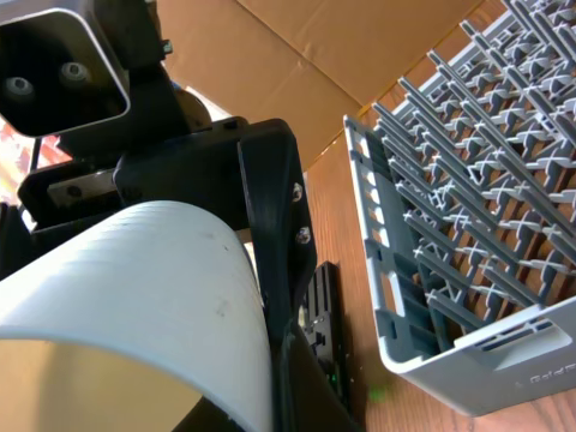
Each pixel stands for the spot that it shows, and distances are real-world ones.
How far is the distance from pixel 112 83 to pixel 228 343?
0.097 m

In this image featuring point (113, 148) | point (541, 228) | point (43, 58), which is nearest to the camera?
point (43, 58)

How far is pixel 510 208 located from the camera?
1.412 ft

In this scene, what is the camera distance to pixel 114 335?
6.2 centimetres

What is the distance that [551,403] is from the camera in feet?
1.042

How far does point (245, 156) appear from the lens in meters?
0.140

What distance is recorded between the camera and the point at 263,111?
0.810 metres

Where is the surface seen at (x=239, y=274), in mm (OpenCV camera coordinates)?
(-14, 17, 112)

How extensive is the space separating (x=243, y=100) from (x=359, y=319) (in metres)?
0.501

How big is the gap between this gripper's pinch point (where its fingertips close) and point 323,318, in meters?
0.473

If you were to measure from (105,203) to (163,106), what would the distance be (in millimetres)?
49

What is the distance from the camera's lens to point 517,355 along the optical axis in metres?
0.296

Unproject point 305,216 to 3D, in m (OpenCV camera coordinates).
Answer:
(0.006, 0.000, 0.141)

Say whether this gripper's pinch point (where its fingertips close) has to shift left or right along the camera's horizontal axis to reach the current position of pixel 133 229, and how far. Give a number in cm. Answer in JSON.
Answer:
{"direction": "left", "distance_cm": 3.6}

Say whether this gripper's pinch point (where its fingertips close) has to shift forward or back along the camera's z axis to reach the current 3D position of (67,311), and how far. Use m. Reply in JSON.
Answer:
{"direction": "back", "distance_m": 0.030}

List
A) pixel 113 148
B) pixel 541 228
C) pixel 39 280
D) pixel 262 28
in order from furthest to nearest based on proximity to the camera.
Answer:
pixel 262 28 > pixel 541 228 > pixel 113 148 > pixel 39 280

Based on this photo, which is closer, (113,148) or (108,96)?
(108,96)

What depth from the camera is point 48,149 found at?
0.226 m

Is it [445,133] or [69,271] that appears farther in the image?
[445,133]

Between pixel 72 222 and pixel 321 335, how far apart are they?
1.400ft

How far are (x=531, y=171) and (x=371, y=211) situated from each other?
0.176m

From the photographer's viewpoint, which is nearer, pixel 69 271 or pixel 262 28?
pixel 69 271

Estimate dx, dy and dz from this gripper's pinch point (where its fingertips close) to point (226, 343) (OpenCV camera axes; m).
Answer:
(-0.007, -0.008, -0.016)

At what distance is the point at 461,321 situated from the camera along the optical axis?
0.385 metres

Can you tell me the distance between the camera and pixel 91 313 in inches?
2.61

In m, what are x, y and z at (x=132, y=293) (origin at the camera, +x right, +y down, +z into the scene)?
(-0.031, 0.016, 0.077)
